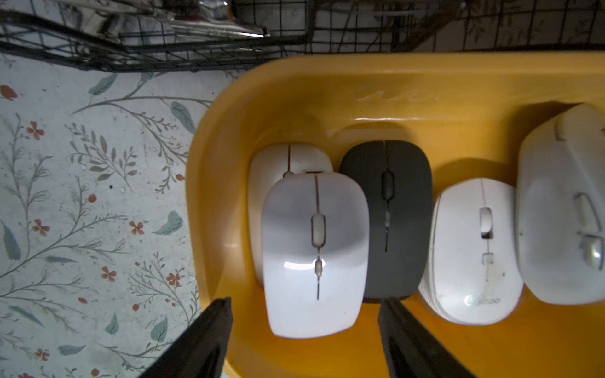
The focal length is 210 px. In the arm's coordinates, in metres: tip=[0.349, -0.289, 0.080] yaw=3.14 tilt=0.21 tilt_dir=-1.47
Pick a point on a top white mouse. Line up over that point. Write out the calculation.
Top white mouse: at (314, 255)
Spot straight below the gripper: (302, 286)
Error right in the image: about 0.006 m
Error up in the image: about 0.017 m
Image right, in the arm's axes = (cos(yaw), sin(yaw)) = (cos(3.14), sin(3.14)) = (-1.000, 0.002)
Image up, in the arm's axes = (-sin(yaw), cos(yaw)) = (-0.002, -1.000)
Move = error right * image right + error up * image up = 0.006 * (-1.000, 0.002) + 0.017 * (-0.002, -1.000) = (-0.006, -0.017) m
Goal = tip + move = (0.349, -0.289) + (-0.006, -0.017) = (0.343, -0.306) m
Length of the move = sqrt((-0.006)^2 + (-0.017)^2) = 0.018 m
Already lined up (within 0.02 m)? 0.018 < 0.02, so yes
